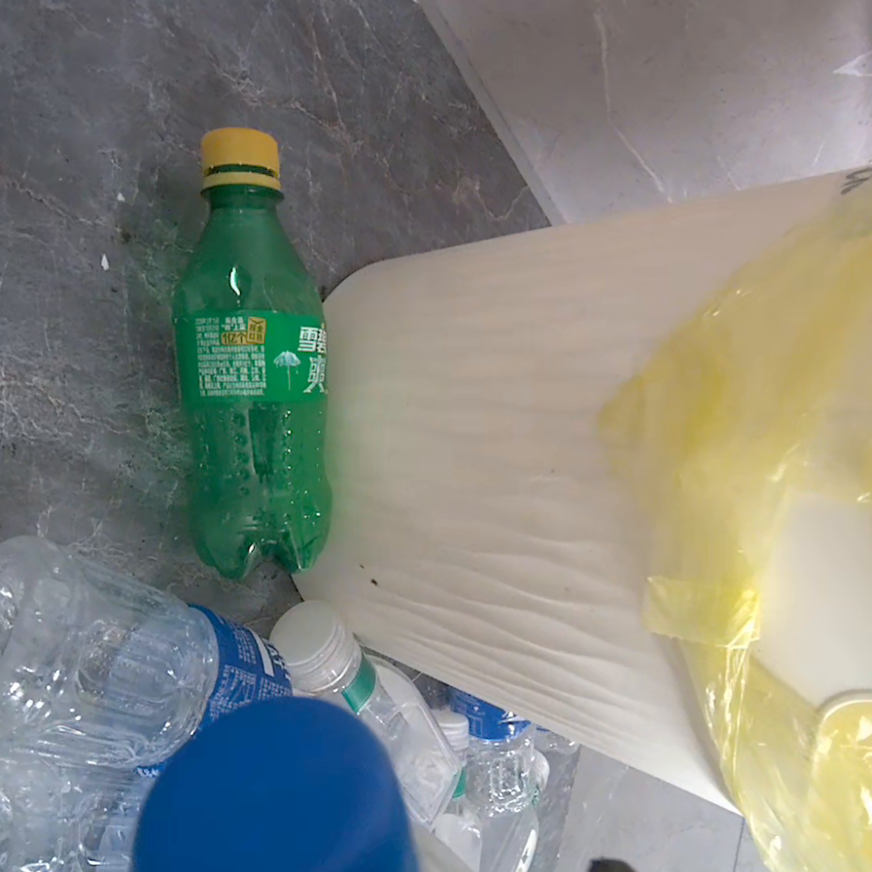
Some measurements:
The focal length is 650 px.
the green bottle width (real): 58 millimeters
